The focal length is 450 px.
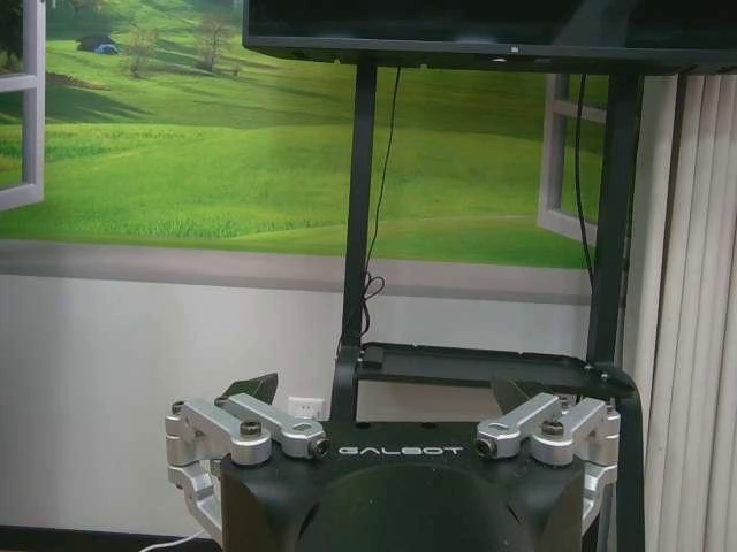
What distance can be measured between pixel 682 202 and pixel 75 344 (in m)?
1.382

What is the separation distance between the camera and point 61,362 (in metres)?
1.081

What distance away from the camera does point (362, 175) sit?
2.995ft

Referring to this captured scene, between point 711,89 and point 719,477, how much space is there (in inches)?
30.98

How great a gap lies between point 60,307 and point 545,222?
1165mm

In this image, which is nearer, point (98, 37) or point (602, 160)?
point (602, 160)

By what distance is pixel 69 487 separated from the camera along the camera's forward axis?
3.617 ft

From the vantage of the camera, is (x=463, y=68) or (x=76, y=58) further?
(x=76, y=58)

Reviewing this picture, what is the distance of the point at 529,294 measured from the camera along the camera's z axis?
105.0 cm

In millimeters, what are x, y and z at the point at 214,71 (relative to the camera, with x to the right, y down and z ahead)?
(-341, -482, 1028)

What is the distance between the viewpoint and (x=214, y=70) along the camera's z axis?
3.372 ft

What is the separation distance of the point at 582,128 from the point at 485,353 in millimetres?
562

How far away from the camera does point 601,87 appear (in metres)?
1.009

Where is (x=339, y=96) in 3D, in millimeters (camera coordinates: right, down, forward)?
(-55, -424, 1027)

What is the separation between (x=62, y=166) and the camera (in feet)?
3.434

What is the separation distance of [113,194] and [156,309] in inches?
11.34

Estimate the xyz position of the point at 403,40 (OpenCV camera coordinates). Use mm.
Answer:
(71, -422, 785)

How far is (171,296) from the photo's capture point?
1065 mm

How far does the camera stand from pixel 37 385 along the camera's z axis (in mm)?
1086

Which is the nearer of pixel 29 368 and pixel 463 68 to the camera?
pixel 463 68

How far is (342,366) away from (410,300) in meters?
0.284
